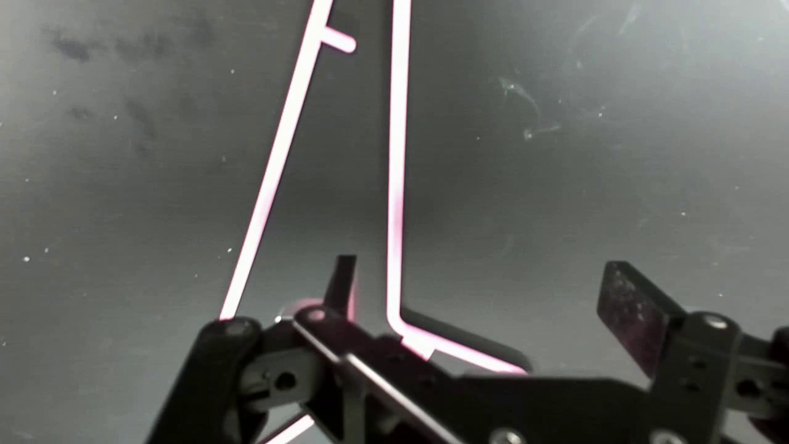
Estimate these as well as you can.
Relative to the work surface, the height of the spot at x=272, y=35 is 0.0cm.
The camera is 21.3cm above the work surface.
